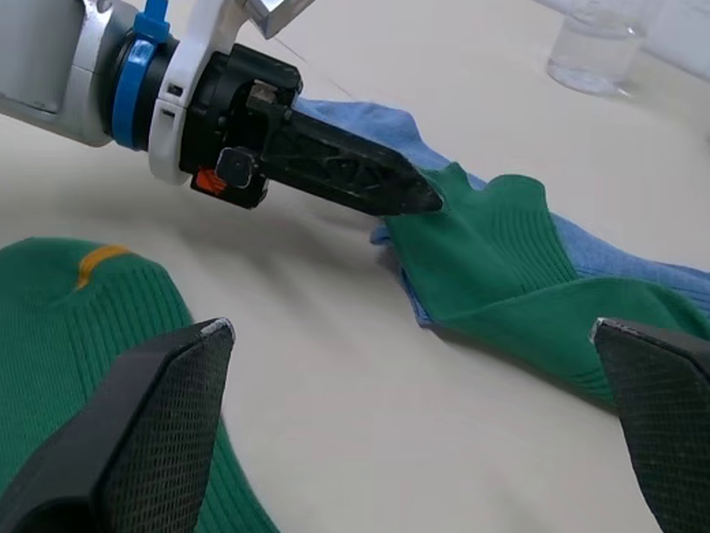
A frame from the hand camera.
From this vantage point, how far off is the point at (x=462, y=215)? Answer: Roughly 25.5 centimetres.
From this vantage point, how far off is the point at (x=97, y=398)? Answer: Roughly 6.8 centimetres.
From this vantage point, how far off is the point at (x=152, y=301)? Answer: Roughly 20.7 centimetres.
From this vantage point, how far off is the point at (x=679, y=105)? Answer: Roughly 48.4 centimetres.
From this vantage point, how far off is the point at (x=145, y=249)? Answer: Roughly 24.3 centimetres.
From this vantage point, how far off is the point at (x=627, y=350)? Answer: Roughly 8.9 centimetres.
